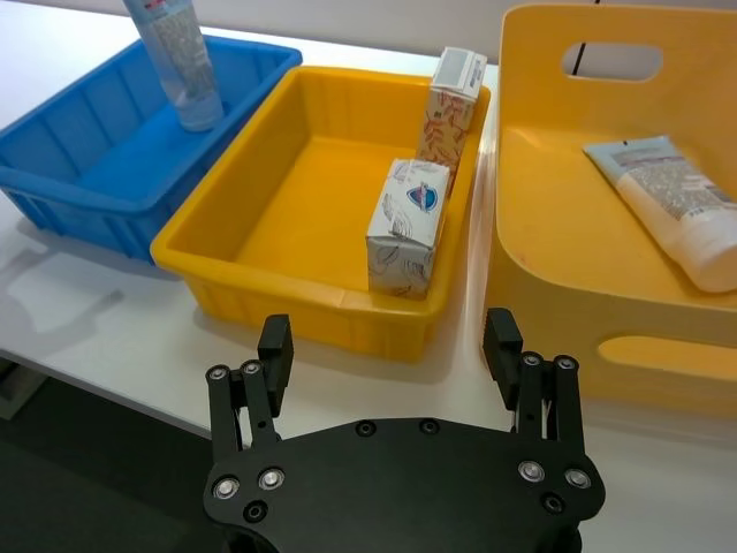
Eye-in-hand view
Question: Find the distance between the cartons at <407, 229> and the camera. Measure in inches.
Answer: 8.7

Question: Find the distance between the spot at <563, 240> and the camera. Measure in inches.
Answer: 14.3

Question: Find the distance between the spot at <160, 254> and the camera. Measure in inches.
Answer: 10.6

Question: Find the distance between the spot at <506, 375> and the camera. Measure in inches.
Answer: 6.1

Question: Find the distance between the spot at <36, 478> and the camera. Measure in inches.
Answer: 35.6

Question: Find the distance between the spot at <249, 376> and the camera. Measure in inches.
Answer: 6.0

